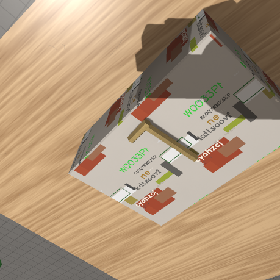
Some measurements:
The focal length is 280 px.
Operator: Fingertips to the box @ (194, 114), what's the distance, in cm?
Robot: Around 7.7 cm
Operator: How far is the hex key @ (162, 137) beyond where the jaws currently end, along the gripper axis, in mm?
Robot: Around 72 mm
